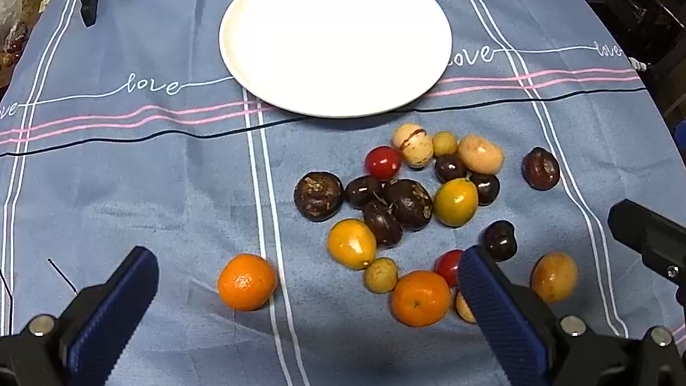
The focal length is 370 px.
### A gripper sweeps horizontally across the image from the left edge to the right edge. Which does it pass first, the dark brown round fruit seen at (318, 193) or the speckled tan fruit seen at (480, 156)?
The dark brown round fruit

### To grab the speckled tan fruit seen at (480, 156) from the side while staying clear of the dark brown round fruit seen at (318, 193), approach from its right or left side, camera's view?
Right

